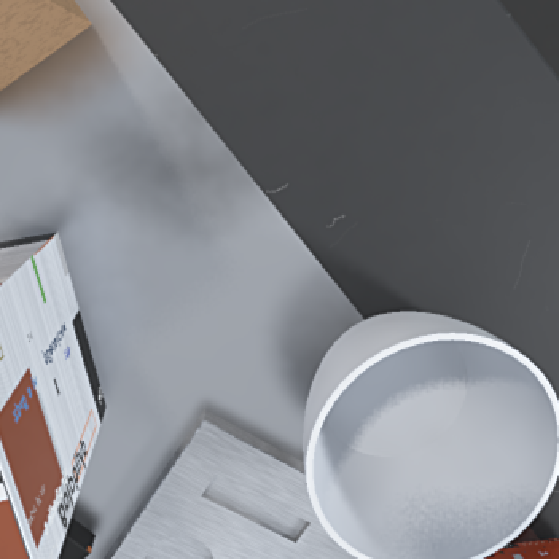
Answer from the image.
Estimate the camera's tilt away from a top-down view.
16°
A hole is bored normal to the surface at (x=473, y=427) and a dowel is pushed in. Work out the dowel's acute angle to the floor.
17°
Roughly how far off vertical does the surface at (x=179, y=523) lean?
90°
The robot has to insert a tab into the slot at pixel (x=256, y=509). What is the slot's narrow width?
1.4 centimeters
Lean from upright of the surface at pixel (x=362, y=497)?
13°
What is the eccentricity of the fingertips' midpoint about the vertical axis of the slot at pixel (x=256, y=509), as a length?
16.2 centimeters
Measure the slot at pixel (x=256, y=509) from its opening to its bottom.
0.4 centimeters
